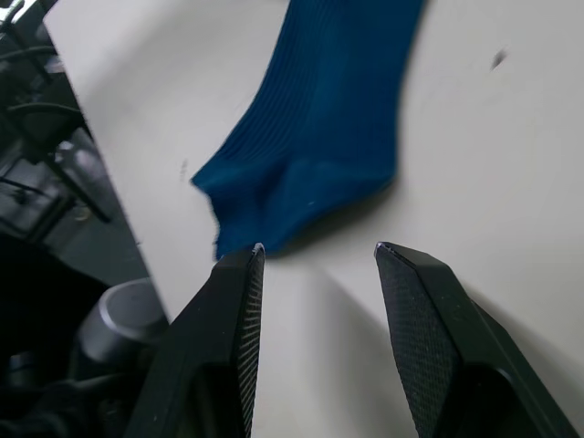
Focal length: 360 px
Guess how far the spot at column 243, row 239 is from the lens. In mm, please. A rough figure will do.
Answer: Depth: 138 mm.
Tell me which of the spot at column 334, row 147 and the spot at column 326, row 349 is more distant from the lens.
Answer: My answer is the spot at column 334, row 147.
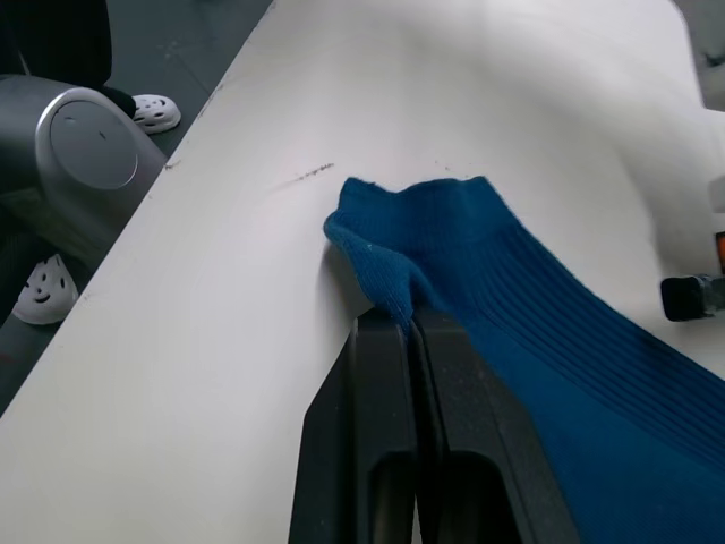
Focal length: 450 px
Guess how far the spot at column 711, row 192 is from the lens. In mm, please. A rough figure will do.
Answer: Depth: 166 mm.
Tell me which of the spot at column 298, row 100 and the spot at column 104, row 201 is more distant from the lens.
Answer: My answer is the spot at column 104, row 201.
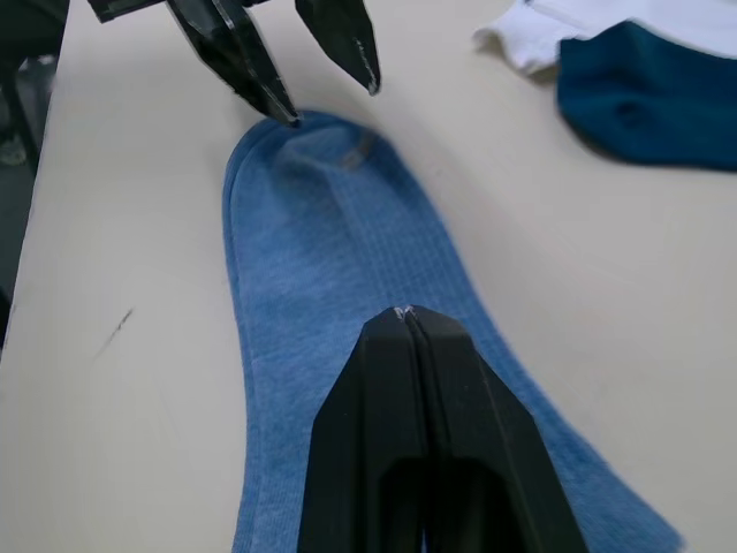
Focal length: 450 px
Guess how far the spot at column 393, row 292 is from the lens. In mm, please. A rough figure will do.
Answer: Depth: 156 mm.
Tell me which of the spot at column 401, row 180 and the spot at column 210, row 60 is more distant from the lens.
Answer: My answer is the spot at column 401, row 180.
